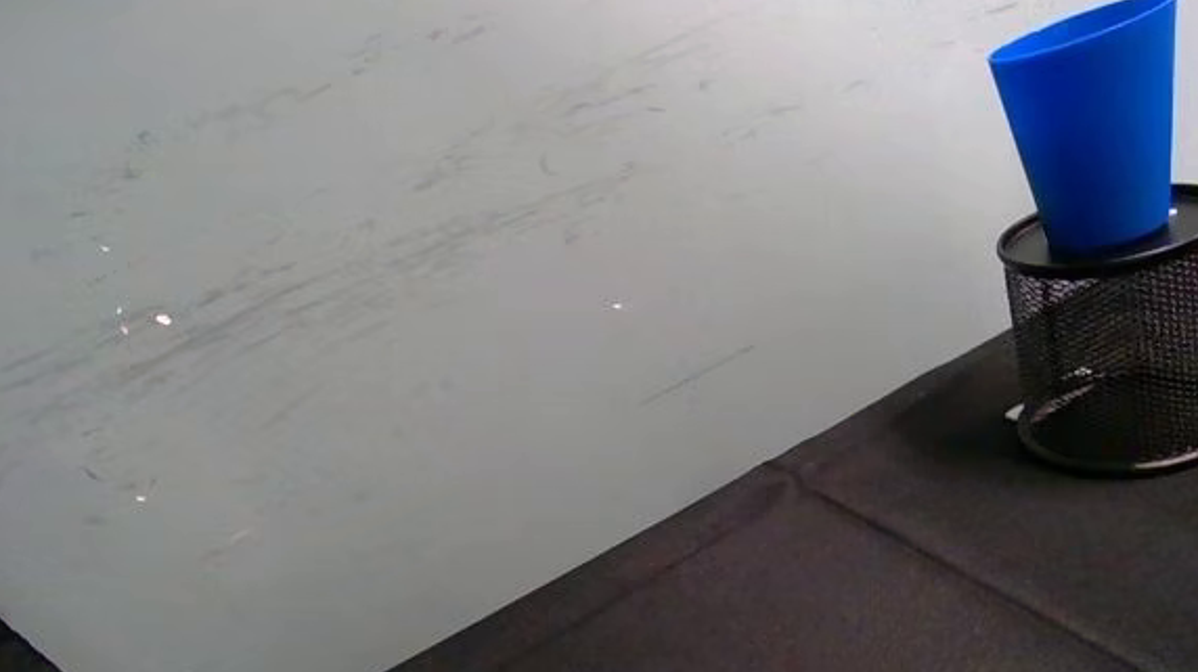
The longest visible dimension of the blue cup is 0.10m.
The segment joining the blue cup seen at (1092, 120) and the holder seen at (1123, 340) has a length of 0.09m.
